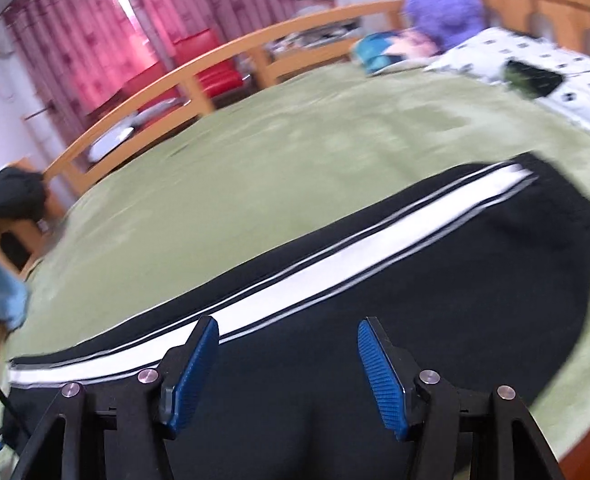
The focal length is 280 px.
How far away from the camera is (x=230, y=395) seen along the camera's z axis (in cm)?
21.8

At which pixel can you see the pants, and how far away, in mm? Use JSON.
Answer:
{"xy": [374, 304], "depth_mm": 229}

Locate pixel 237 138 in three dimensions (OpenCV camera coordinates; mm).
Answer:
(-153, -274, 711)

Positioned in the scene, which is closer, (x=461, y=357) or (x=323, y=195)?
(x=461, y=357)

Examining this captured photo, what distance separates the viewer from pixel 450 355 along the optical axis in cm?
17.2

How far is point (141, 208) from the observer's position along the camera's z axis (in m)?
0.63

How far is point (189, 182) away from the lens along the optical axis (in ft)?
2.03

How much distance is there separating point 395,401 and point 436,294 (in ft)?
0.55

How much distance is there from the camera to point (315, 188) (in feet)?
1.39

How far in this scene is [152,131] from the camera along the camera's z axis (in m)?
0.96

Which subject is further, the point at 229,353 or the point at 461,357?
the point at 229,353

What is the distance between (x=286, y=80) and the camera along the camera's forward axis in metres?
1.00

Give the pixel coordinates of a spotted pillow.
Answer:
(589, 94)

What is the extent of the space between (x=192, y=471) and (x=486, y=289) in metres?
0.30

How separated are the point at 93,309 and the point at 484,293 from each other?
58.0cm

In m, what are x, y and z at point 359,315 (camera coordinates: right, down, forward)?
(0.055, 0.063, 0.228)

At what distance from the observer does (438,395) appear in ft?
0.20

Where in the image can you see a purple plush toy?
(441, 0)

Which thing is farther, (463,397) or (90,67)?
(90,67)

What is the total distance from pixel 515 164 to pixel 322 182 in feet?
0.92

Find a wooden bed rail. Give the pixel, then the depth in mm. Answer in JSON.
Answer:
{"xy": [198, 95], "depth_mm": 929}
